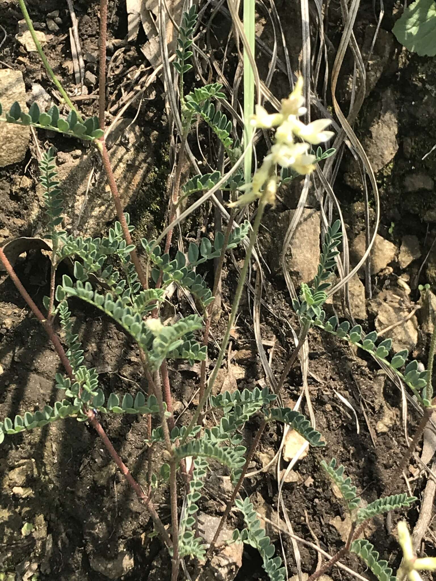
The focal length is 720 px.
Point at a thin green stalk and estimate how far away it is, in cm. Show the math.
Pixel: (231, 318)
Endpoints: (182, 444), (264, 193)
Size in the image = √((264 - 182)² + (444 - 193)²) = 264 px
Real size ≈ 9.1 cm
Depth = focal length × real size / size in the image = 720 × 9.1 / 264 = 24.8 cm
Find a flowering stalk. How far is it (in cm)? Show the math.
Pixel: (286, 142)
Endpoints: (249, 202), (302, 77)
Size in the image = √((302 - 249)² + (202 - 77)²) = 136 px
Real size ≈ 4.3 cm
Depth = focal length × real size / size in the image = 720 × 4.3 / 136 = 22.8 cm
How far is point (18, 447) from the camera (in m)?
0.374
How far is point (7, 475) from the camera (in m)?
0.368
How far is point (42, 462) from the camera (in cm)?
37.7
